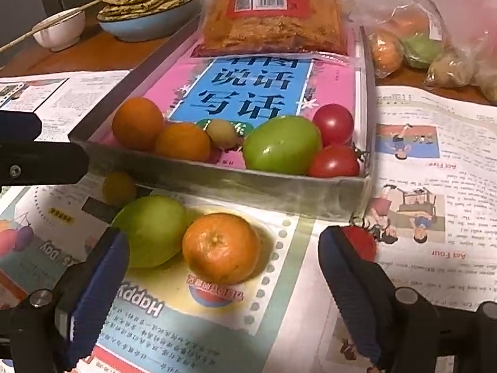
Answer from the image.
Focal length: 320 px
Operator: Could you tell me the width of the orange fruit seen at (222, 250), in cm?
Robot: roughly 4.2cm
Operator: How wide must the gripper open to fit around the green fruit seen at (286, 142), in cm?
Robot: roughly 4.7cm
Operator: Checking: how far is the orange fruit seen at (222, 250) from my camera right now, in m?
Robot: roughly 0.158m
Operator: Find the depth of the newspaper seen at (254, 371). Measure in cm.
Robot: roughly 13.3cm
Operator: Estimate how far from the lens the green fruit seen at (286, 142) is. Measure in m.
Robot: roughly 0.188m
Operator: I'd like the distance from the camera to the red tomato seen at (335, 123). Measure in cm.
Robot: roughly 22.0cm
